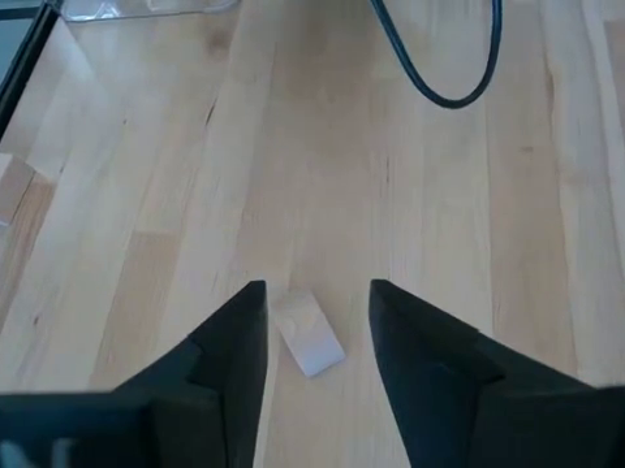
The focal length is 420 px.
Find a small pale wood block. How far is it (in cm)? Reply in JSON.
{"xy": [306, 333], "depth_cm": 27.7}
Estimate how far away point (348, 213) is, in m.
0.334
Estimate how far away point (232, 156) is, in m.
0.377
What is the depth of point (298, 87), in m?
0.392
